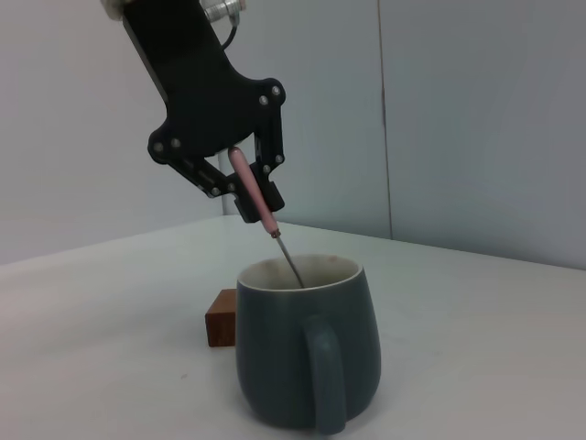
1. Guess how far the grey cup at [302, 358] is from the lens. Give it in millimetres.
307 mm
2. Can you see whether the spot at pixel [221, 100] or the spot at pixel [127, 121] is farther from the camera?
the spot at pixel [127, 121]
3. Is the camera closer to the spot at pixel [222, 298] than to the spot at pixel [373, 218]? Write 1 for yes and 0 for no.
1
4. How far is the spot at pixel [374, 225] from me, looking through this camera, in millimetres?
792 mm
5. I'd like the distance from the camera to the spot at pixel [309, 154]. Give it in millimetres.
856 mm
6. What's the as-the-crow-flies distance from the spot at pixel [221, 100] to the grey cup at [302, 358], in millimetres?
156 mm
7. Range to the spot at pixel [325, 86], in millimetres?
802 mm
